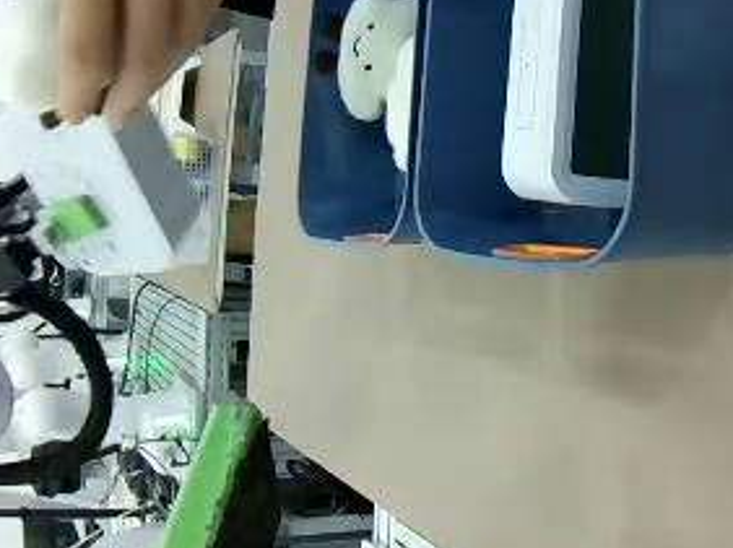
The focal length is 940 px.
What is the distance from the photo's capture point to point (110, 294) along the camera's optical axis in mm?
3797

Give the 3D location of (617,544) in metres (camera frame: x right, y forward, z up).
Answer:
(0.139, 0.514, -0.157)

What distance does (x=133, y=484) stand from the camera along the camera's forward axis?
2627 mm

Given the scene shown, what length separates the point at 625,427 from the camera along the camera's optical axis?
0.51 meters

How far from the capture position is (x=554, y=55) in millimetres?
439

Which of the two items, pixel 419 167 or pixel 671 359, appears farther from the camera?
pixel 419 167

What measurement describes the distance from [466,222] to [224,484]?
17.44 inches

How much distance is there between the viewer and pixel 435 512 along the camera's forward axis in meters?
0.71

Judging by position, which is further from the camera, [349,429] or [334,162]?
[349,429]

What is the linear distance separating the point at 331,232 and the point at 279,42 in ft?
1.55

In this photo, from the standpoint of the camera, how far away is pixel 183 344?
229.1 centimetres

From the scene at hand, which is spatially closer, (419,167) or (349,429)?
(419,167)

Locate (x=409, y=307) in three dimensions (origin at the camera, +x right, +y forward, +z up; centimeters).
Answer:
(3.4, 76.4, -2.8)

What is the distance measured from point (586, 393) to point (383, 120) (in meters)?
0.31

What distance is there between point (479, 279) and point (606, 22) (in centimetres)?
26.0

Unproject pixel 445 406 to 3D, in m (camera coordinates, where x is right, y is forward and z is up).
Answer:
(0.058, 0.702, -0.100)

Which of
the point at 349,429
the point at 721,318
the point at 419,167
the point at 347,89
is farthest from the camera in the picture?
the point at 349,429

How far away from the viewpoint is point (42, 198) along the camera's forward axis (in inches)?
20.44

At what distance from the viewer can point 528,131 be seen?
1.498ft

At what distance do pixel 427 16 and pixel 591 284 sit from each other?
0.19 m

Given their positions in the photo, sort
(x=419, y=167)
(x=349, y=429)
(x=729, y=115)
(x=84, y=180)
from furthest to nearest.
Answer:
(x=349, y=429), (x=419, y=167), (x=84, y=180), (x=729, y=115)

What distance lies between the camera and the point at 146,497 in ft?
8.20

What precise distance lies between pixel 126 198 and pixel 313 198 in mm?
258
